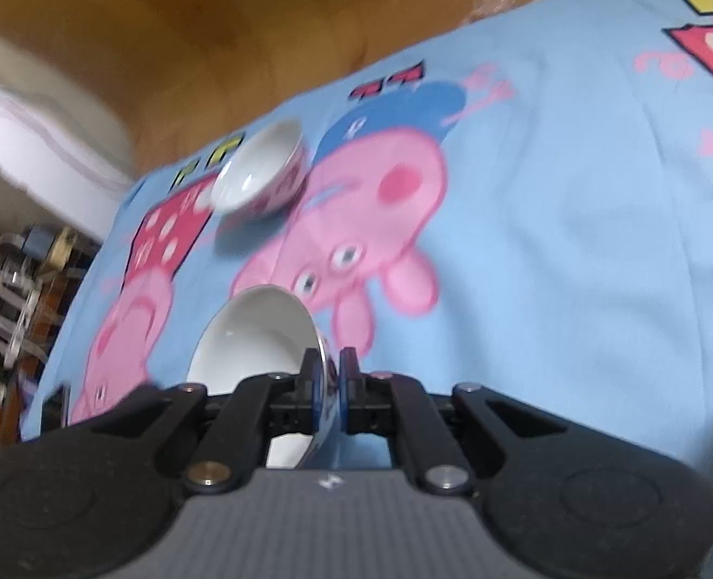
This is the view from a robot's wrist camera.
Input: If I'm looking through this camera, how far away is the white bowl at column 252, row 343? Measure in centimeters. It may not be in the frame, in which case answer "not visible".
Output: roughly 18.7 cm
Input: The spot at pixel column 666, row 366 from the spot at pixel column 259, row 101, distance? Measure in centimeters.
Output: roughly 49.7 cm
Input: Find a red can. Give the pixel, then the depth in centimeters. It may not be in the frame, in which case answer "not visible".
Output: not visible
